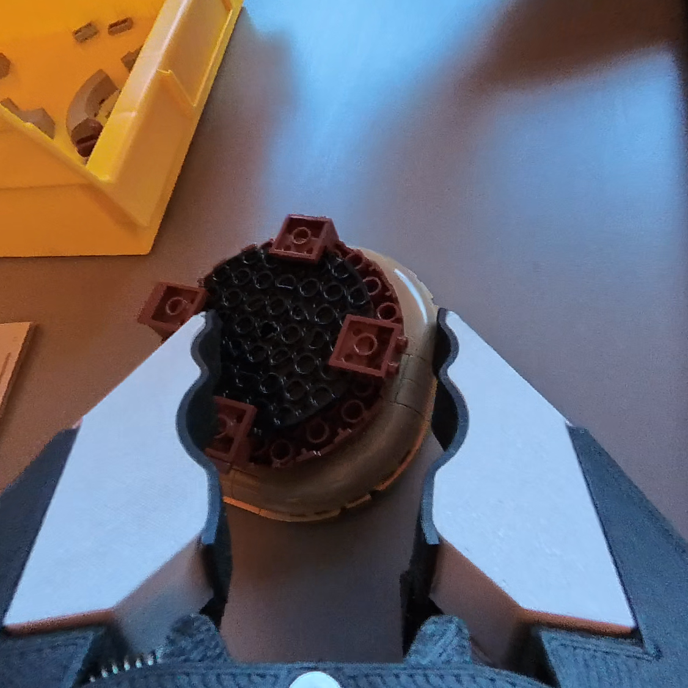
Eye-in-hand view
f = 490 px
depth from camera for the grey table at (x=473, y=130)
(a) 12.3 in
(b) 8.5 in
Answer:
b
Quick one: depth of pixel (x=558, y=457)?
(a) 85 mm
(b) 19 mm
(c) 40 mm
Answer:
a
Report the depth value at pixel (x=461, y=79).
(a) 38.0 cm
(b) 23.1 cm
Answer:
b
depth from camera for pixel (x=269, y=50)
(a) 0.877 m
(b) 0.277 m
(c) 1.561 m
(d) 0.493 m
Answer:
b
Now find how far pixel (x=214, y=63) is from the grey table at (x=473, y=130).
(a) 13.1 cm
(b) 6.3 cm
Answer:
a
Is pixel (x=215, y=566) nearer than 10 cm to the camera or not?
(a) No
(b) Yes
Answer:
b
